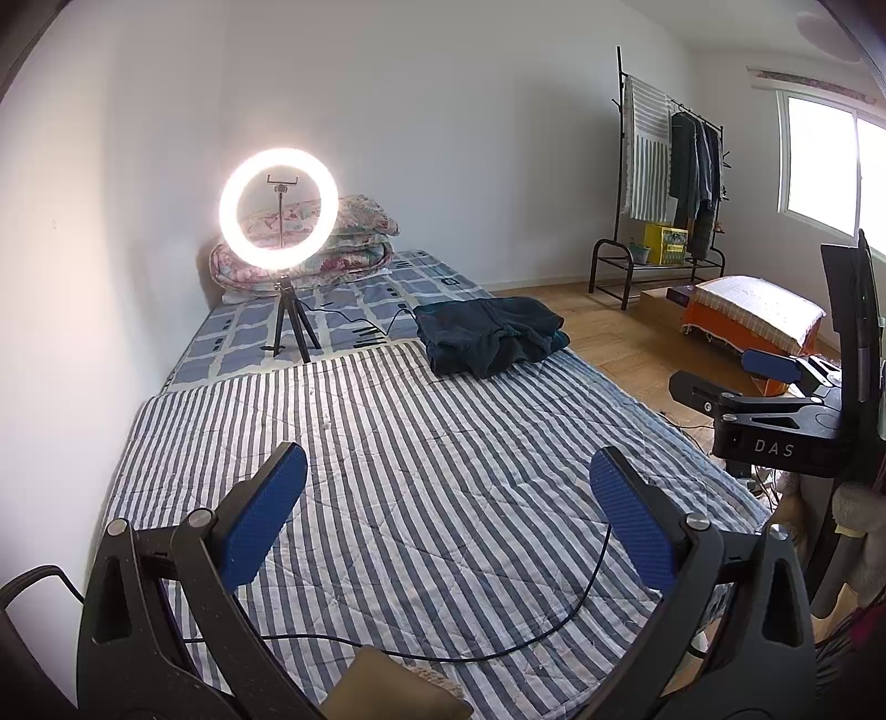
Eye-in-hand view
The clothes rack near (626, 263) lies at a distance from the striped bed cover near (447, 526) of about 219.2 cm.
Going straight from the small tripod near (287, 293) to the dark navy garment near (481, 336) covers 44.0 cm.
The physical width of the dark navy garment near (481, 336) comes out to 30.7 cm.
